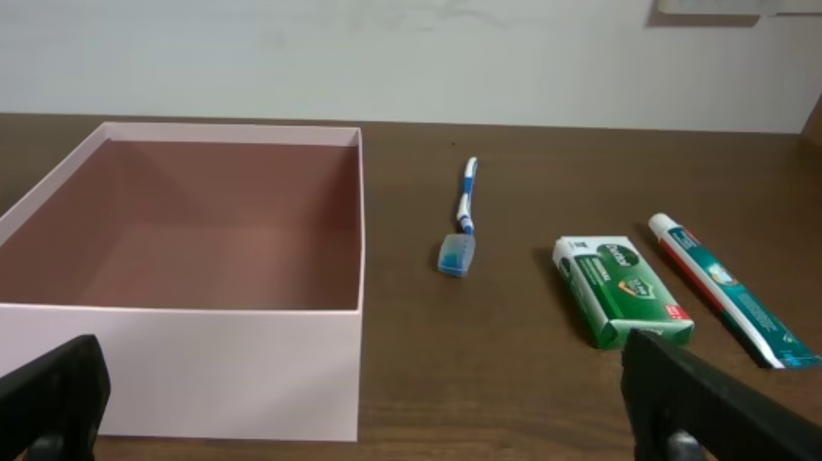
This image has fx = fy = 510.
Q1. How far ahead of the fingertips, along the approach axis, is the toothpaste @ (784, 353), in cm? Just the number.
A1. 16.5

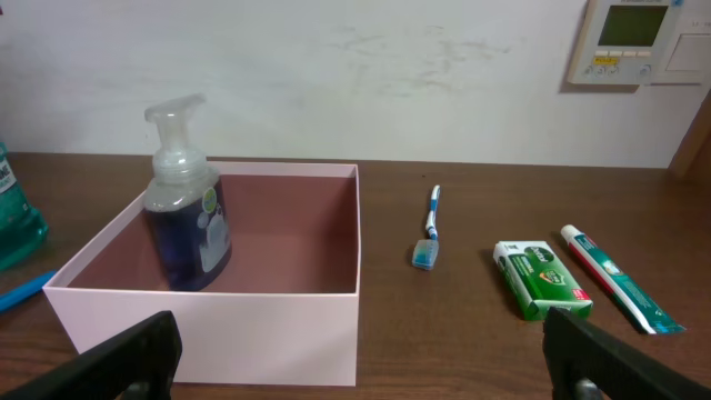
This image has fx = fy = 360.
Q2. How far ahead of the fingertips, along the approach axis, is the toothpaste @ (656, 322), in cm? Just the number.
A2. 16.6

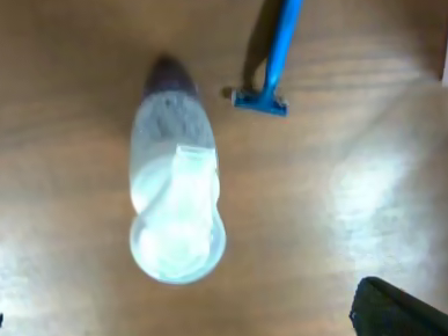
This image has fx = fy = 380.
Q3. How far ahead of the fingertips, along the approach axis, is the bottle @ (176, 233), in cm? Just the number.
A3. 4.1

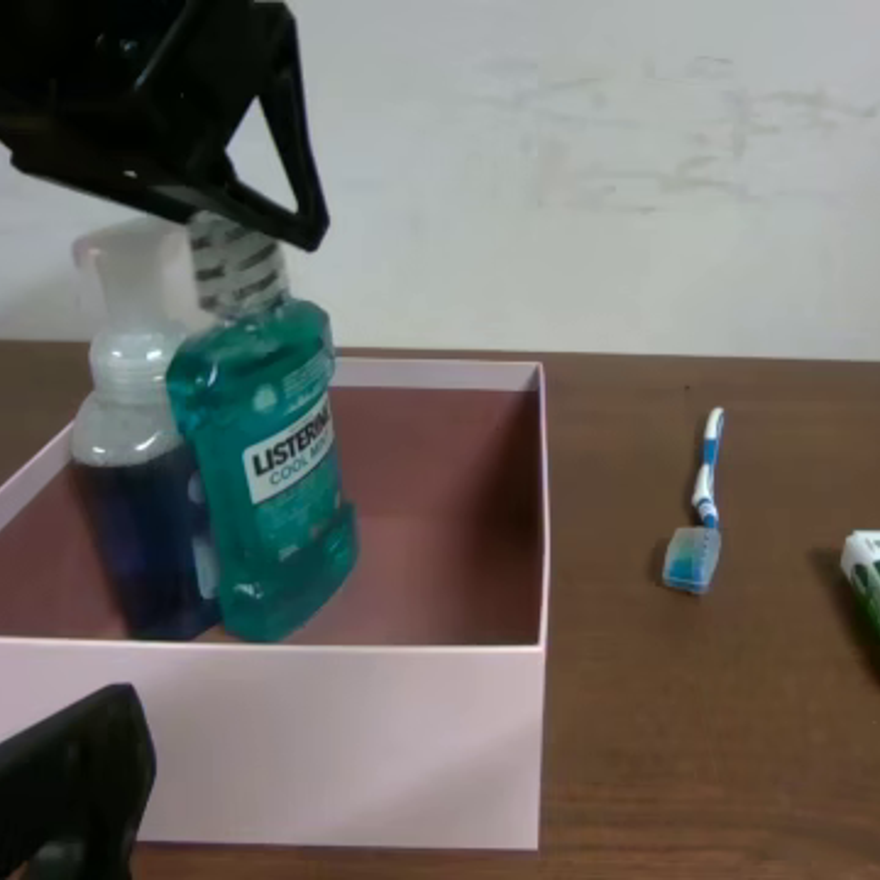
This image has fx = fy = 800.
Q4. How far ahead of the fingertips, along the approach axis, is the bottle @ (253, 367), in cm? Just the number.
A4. 19.6

